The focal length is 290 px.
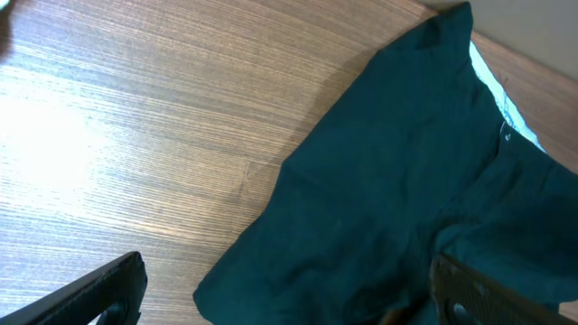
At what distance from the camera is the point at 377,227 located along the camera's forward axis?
365mm

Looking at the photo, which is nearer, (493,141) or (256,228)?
(256,228)

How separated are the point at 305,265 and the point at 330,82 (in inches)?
8.80

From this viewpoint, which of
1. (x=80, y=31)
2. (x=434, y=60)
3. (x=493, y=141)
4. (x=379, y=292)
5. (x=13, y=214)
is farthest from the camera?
(x=493, y=141)

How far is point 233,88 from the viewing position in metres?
0.332

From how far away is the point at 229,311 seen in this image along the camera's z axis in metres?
0.301

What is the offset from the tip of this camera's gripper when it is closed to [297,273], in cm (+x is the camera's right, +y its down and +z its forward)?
(1.0, 9.0, 23.5)

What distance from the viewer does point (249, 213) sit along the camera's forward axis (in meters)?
0.328

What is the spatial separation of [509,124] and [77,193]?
578mm

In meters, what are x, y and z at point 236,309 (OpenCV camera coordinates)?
(-0.056, 0.152, 0.303)

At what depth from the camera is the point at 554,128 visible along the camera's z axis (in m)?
0.487

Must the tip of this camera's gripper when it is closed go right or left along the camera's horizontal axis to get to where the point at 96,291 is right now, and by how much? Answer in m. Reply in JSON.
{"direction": "left", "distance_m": 0.047}

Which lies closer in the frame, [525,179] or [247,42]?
[247,42]

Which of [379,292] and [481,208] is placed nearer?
[379,292]

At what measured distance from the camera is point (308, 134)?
351mm

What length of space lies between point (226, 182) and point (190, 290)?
0.386 feet

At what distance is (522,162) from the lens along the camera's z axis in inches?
17.53

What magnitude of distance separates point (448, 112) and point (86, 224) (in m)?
0.458

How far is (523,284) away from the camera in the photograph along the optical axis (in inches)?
16.06

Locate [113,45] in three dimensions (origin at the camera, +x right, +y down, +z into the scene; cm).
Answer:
(-18.2, -12.1, 29.9)

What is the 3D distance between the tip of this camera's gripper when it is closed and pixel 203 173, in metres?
0.240

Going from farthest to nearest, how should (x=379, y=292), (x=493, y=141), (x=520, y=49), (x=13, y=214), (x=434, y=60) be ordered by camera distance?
(x=520, y=49) → (x=493, y=141) → (x=434, y=60) → (x=379, y=292) → (x=13, y=214)

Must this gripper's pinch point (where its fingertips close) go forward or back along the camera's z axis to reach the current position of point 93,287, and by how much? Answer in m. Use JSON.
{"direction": "back", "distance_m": 0.024}

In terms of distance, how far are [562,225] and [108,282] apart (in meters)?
0.625

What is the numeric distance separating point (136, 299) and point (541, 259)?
545 millimetres

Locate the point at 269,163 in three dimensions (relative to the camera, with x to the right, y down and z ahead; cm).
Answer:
(-2.3, 0.1, 33.8)

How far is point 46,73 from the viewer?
0.280m
